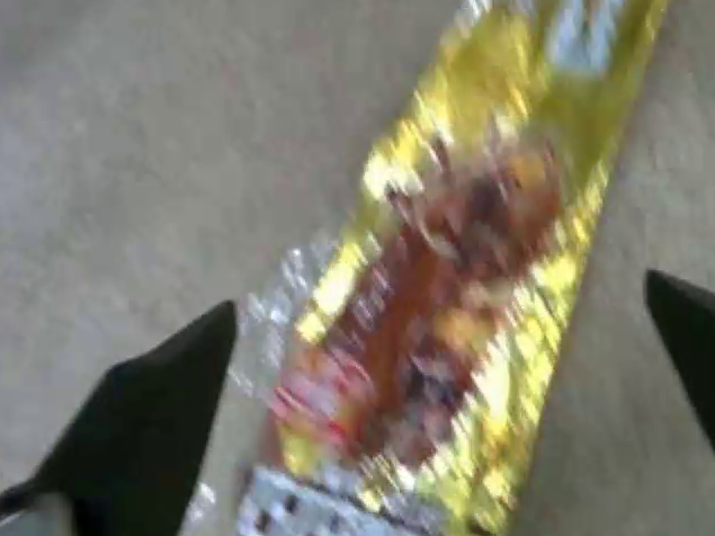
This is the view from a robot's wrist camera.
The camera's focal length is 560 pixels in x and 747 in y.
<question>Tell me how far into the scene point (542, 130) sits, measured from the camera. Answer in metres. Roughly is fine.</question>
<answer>0.17 m.</answer>
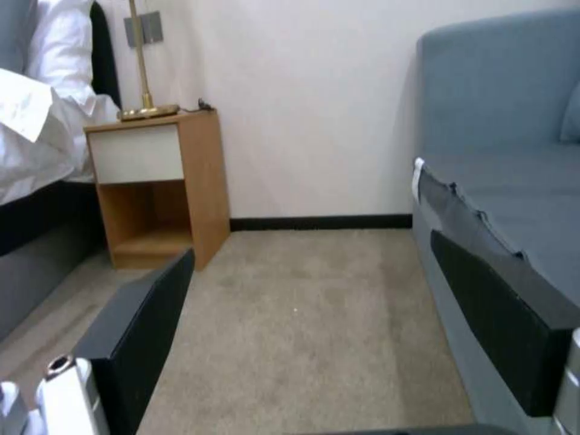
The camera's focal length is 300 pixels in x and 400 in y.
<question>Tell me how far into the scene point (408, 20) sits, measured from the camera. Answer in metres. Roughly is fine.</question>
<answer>1.08 m.</answer>
